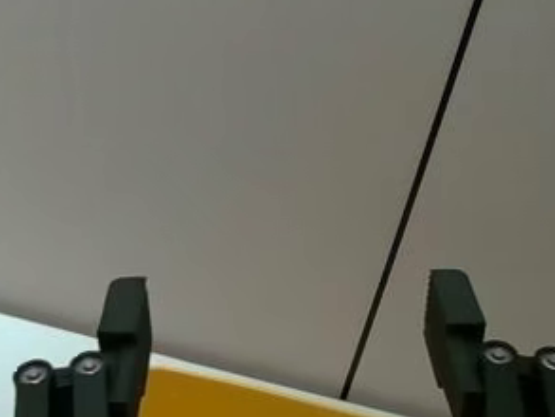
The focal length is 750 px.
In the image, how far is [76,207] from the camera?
0.443m

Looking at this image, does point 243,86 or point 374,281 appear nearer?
point 243,86

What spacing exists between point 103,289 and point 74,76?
0.480ft

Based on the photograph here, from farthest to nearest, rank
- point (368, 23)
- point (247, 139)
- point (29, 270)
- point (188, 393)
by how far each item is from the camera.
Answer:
point (29, 270)
point (247, 139)
point (368, 23)
point (188, 393)

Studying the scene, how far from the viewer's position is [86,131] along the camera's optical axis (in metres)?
0.413

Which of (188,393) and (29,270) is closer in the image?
(188,393)

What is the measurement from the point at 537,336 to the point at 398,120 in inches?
6.57

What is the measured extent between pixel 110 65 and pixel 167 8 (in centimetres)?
4.6

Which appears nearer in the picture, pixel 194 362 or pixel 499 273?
pixel 499 273

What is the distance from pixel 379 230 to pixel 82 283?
0.637 feet

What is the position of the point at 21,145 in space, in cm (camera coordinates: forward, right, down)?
(42.4, -14.6, -3.6)

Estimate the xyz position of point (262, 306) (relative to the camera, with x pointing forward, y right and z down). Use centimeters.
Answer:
(46.7, -1.0, 6.1)

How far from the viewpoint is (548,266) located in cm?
41.8

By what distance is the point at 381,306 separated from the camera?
45.4 centimetres

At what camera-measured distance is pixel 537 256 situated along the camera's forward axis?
416 mm

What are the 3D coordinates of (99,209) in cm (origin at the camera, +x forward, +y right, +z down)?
(44.1, -10.6, 0.1)

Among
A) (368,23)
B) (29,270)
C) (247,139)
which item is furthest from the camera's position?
(29,270)

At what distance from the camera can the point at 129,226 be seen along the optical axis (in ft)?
1.461

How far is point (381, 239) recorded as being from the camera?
42.6 centimetres

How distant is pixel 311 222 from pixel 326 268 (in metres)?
0.034

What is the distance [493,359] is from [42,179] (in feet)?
1.115

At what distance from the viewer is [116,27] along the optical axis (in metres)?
0.376

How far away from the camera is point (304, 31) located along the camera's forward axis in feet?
1.190
